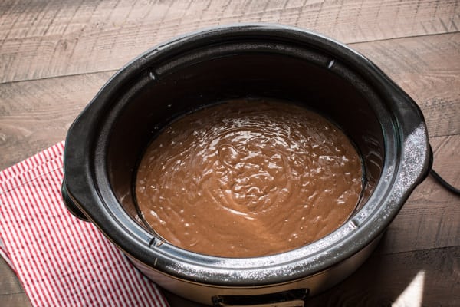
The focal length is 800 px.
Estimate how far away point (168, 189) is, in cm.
95.7
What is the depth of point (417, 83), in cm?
107.0
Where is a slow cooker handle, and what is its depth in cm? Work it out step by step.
Position in the image: (72, 204)
Opposite edges: (62, 183), (85, 221)
Span in the image = √((85 - 62)² + (221 - 183)²) = 44 px
True span ≈ 4.8 cm
Distance = focal length · true span / span in the image = 800 · 4.8 / 44 = 87.3 cm
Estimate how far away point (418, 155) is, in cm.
81.2
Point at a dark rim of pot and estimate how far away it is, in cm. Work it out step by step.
Position in the image: (269, 266)
Opposite edges: (64, 186), (428, 159)
Span in the image = √((428 - 64)² + (186 - 159)²) = 365 px
True span ≈ 37.1 cm
Distance = focal length · true span / span in the image = 800 · 37.1 / 365 = 81.3 cm
